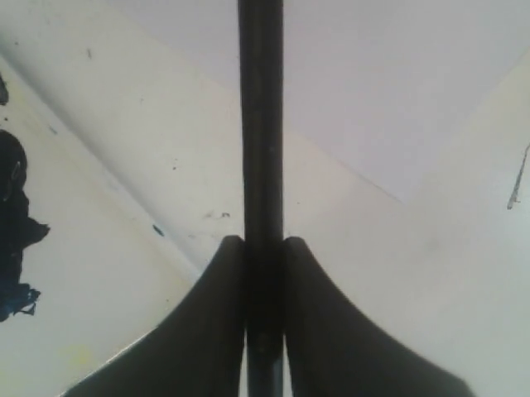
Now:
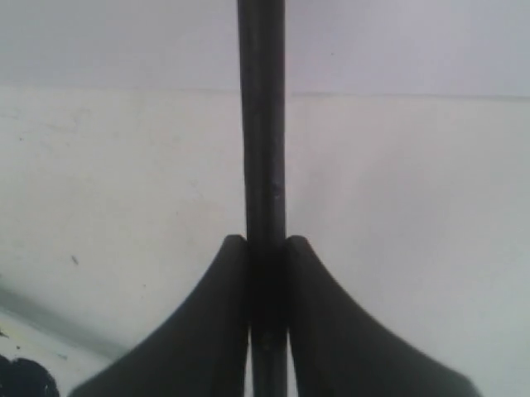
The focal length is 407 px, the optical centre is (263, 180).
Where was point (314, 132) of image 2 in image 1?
[322, 15]
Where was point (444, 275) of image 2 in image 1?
[380, 171]
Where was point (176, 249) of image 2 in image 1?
[180, 75]
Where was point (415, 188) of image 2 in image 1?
[382, 91]
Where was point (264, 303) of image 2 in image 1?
moved
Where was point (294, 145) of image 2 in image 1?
[303, 20]
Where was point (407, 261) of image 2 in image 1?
[357, 150]
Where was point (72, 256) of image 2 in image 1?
[88, 49]
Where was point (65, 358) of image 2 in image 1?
[49, 141]
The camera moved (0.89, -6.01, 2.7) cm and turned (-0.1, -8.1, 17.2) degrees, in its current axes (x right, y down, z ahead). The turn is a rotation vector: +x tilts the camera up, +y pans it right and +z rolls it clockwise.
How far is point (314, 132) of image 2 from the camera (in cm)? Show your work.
In image 1: (322, 15)
Lens distortion: small
Without the rotation = (322, 15) rotated by (0.1, 8.1, -17.2) degrees = (328, -8)
Disparity in y = -8 - 132 = -140 px
Pixels from centre = -8 - 180 = -188 px
Depth = (focal length × move down - pixels from centre × move ahead) / disparity = (407 × (-6.01) - (-188) × 2.7) / (-140) = (-2446.07 - (-507.6)) / (-140) = -1938.47 / (-140) = 13.8 cm
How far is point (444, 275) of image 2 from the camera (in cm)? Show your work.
In image 1: (380, 171)
Lens distortion: small
Without the rotation = (380, 171) rotated by (0.1, 8.1, -17.2) degrees = (436, 125)
Disparity in y = 125 - 275 = -150 px
Pixels from centre = 125 - 180 = -55 px
Depth = (focal length × move down - pixels from centre × move ahead) / disparity = (407 × (-6.01) - (-55) × 2.7) / (-150) = (-2446.07 - (-148.5)) / (-150) = -2297.57 / (-150) = 15.3 cm
